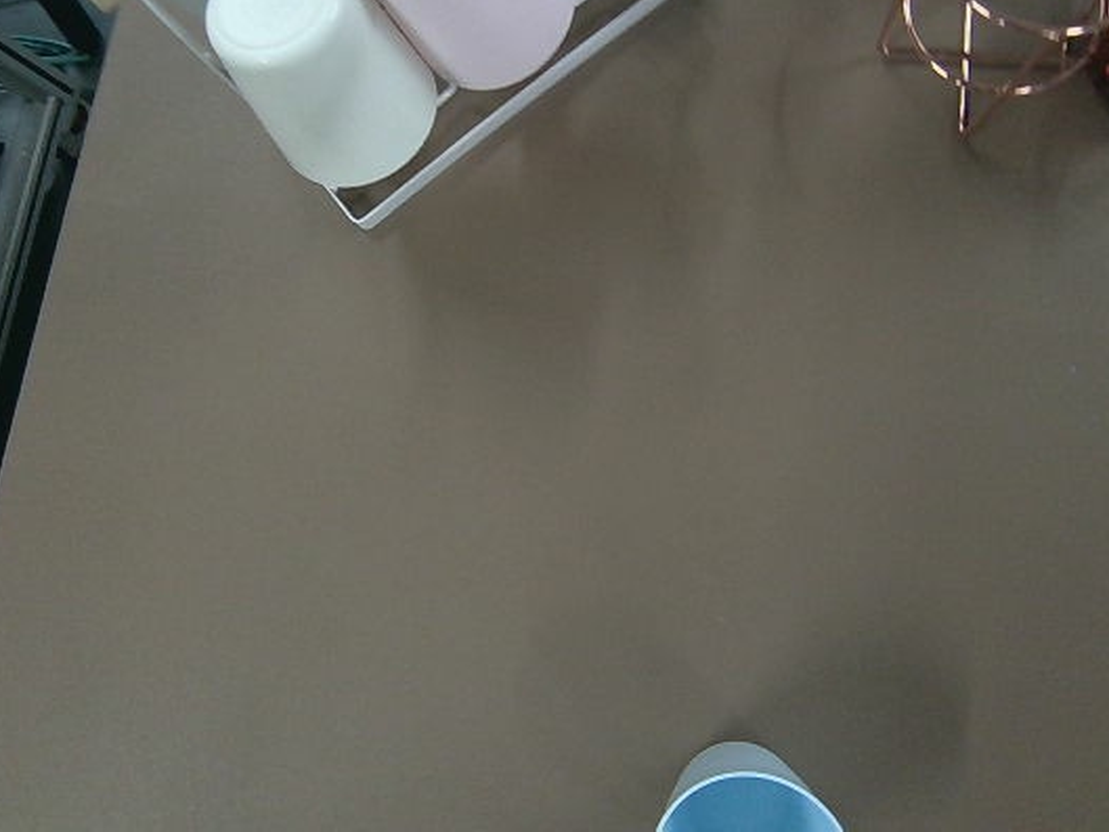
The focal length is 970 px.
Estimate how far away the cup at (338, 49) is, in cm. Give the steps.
Real size ≈ 6.6 cm
Edge pixels: (254, 109), (384, 17)
Size in the image = √((384 − 254)² + (109 − 17)²) = 159 px
Distance = focal length × real size / size in the image = 970 × 6.6 / 159 = 40.3 cm
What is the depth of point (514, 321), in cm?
52.0
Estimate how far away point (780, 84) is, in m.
0.526
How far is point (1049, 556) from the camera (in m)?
0.461
